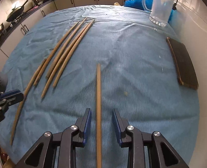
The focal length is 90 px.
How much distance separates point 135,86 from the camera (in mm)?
141

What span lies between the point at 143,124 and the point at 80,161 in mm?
112

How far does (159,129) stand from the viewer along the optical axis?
108 mm

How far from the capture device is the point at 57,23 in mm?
259

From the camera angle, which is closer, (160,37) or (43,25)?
(160,37)

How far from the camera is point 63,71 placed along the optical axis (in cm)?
15.9

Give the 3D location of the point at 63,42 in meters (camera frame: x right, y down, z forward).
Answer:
(-0.104, -0.109, 0.197)

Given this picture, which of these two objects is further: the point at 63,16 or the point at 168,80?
the point at 63,16

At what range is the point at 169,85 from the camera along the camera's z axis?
0.139 metres

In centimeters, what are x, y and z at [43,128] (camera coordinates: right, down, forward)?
(-10.4, 7.7, 11.3)

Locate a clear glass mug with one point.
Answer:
(160,9)

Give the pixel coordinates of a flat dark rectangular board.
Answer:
[182, 63]

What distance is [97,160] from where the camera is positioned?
0.093 metres

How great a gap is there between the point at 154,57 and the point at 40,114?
0.256m

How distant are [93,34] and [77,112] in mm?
189

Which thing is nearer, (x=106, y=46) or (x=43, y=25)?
(x=106, y=46)

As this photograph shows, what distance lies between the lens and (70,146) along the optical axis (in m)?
0.050

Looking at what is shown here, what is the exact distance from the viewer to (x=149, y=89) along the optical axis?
0.452ft

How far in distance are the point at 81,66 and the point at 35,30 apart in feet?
1.241
